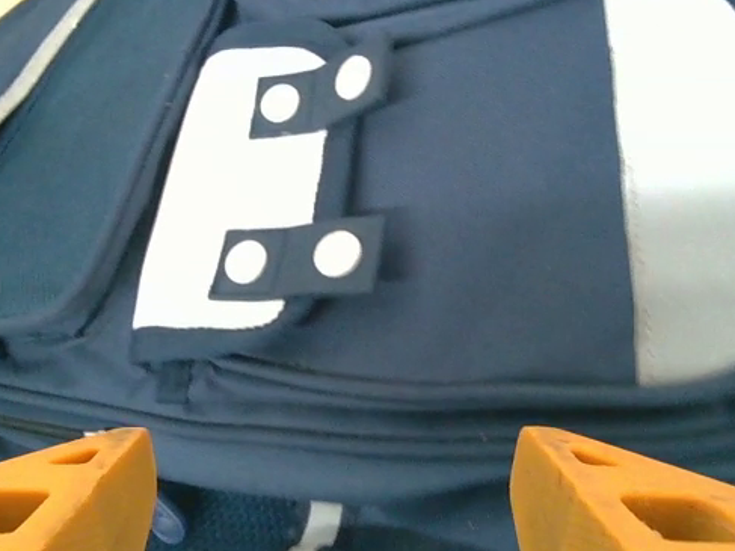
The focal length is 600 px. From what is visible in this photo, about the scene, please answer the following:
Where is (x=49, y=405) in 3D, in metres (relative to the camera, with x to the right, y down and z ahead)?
(-0.110, 0.045, 0.201)

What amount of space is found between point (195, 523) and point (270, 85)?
151 millimetres

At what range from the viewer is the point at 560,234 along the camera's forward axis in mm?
163

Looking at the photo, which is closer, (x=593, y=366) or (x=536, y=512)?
(x=536, y=512)

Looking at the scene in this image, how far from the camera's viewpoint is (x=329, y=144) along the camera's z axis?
190 millimetres

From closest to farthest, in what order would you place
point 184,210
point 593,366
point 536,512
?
point 536,512 → point 593,366 → point 184,210

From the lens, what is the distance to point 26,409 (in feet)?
0.678

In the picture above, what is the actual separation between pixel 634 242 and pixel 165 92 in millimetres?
173

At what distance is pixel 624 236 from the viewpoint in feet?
0.517

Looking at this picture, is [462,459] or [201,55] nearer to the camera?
[462,459]

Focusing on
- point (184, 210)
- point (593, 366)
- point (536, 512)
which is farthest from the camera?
point (184, 210)

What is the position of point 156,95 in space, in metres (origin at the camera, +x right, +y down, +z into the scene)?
(-0.083, -0.070, 0.224)

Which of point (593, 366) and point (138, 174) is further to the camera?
point (138, 174)

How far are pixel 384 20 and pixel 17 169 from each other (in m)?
0.168

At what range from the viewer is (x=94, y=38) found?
274mm

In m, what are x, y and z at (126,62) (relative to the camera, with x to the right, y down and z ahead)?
(-0.106, -0.093, 0.249)

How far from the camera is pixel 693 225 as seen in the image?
0.500 ft

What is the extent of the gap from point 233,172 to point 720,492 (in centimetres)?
16.5

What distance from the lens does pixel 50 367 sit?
0.672ft

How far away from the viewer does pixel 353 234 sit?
0.171 meters

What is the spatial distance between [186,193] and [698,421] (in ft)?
0.538

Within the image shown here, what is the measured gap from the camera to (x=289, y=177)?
7.53 inches

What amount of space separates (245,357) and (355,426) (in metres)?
0.039
